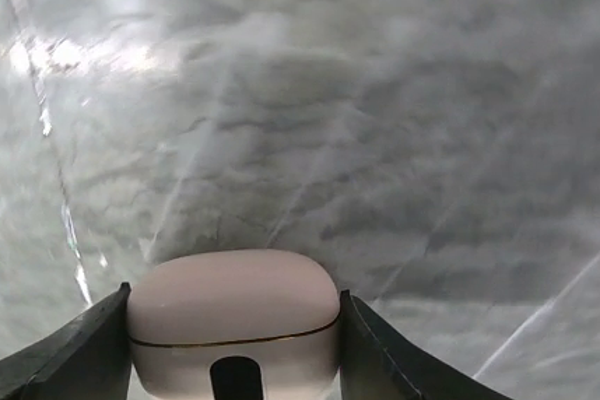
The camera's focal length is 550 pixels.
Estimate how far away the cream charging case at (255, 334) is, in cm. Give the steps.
True size ~ 5.1 cm
Edges: (129, 334), (337, 334)
Apparent size = 337 - 129 = 208 px
Depth = focal length * true size / apparent size = 550 * 5.1 / 208 = 13.5 cm
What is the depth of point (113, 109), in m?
0.133
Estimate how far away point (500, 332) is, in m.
0.158
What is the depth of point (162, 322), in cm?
13.1
